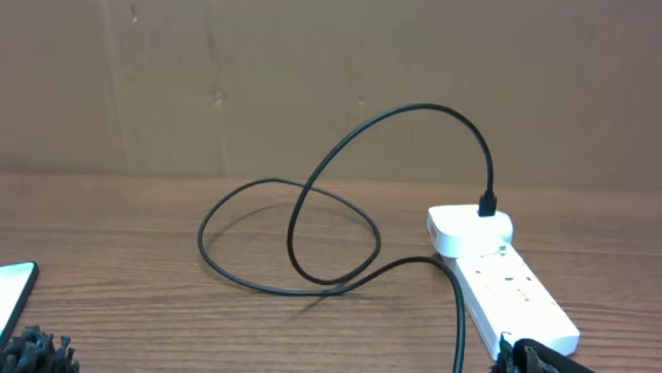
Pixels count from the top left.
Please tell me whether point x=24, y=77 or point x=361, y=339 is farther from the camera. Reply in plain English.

Point x=24, y=77 is further away.

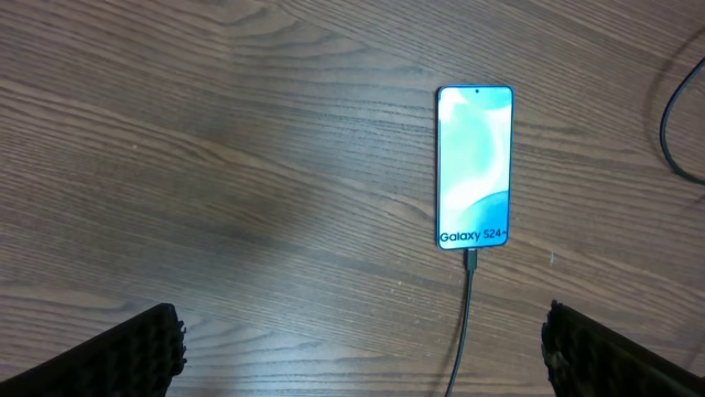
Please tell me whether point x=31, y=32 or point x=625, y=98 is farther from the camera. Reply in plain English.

Point x=625, y=98 is further away.

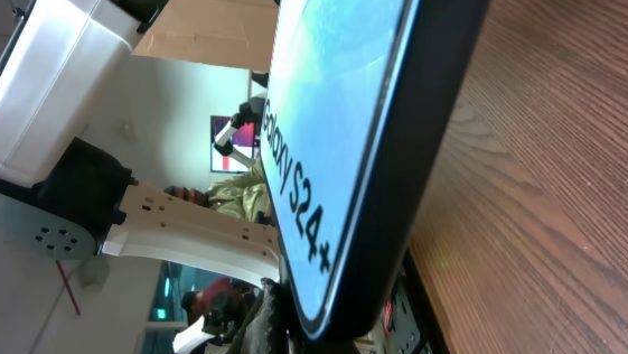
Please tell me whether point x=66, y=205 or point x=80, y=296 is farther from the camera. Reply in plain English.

Point x=80, y=296 is further away.

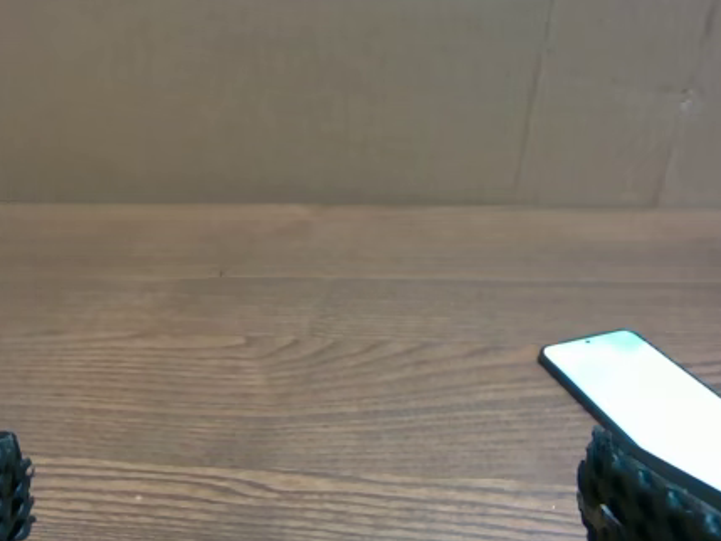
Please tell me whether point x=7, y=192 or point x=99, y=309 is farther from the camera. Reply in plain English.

Point x=7, y=192 is further away.

